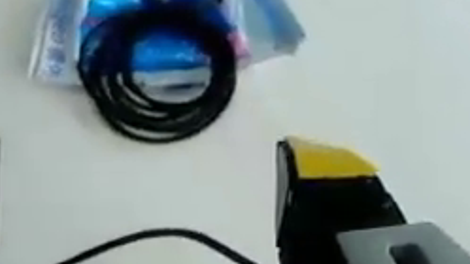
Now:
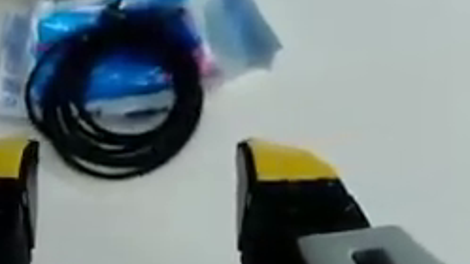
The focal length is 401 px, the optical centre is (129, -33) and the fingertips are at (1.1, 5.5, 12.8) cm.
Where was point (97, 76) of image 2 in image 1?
[142, 50]
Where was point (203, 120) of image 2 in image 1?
[235, 95]
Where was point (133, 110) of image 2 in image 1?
[173, 83]
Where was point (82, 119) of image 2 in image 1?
[127, 88]
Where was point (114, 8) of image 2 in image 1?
out of view
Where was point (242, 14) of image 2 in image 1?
[271, 6]
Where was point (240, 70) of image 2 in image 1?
[268, 54]
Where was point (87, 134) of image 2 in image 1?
[131, 102]
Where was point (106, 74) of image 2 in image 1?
[150, 49]
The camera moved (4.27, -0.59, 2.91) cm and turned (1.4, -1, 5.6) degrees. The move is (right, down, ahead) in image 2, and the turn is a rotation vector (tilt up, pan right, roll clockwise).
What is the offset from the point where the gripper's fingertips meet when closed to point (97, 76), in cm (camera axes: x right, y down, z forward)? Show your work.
Match in image 1: (142, 50)
Lens distortion: small
Corrected for the turn = (142, 50) rotated by (-1.4, 1, -5.6) degrees = (158, 58)
Shift in x = 158 − 97 = 61 px
Pixels from centre = 158 − 129 = 29 px
Depth = (focal length × move right − pixels from centre × move ahead) / shift = (401 × 4.27 − 29 × 2.91) / 61 = (1712.27 − 84.39) / 61 = 1627.88 / 61 = 26.7 cm
Right of the camera ≈ -2.2 cm
Down from the camera ≈ 7.5 cm
Offset = (right, down, depth) − fingertips = (-2.2, 7.5, 26.7) − (1.1, 5.5, 12.8) = (-3.3, 2.0, 13.9) cm
Is that point where the fingertips would close? no
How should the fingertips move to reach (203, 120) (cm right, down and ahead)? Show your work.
Match in image 1: (235, 95)
Lens distortion: too large to triangulate
Estimated depth ≈ 23.8 cm
Right of the camera ≈ 4.7 cm
Down from the camera ≈ 9.7 cm
Offset = (right, down, depth) − fingertips = (4.7, 9.7, 23.8) − (1.1, 5.5, 12.8) = (3.6, 4.2, 11.0) cm
Is that point where the fingertips would close? no
